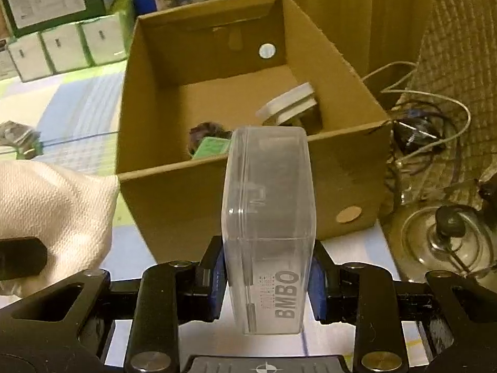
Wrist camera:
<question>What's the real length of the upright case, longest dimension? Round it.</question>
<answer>8 centimetres</answer>
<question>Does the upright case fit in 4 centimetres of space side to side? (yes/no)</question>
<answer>yes</answer>
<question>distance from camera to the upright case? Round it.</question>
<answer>11 centimetres</answer>
